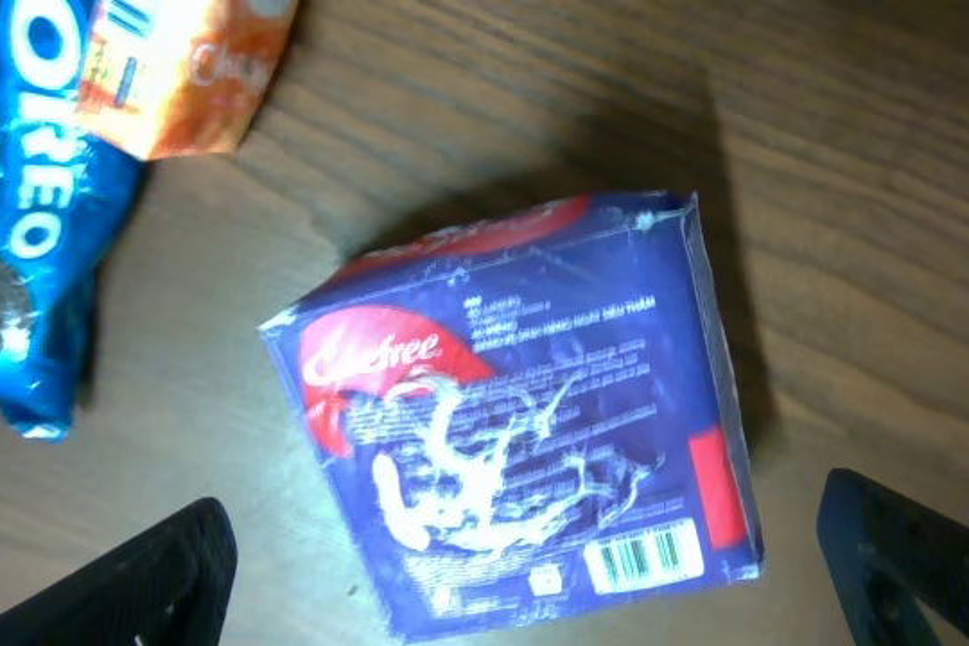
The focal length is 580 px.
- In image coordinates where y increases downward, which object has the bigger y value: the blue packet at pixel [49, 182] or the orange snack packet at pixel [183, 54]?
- The blue packet.
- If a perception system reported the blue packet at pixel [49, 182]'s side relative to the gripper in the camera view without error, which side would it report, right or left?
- Left.
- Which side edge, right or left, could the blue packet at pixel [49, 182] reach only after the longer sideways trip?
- Right.
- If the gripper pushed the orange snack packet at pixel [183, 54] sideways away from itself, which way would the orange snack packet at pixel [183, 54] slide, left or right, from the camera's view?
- Left.
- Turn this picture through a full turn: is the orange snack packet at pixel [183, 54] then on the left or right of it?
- Left.
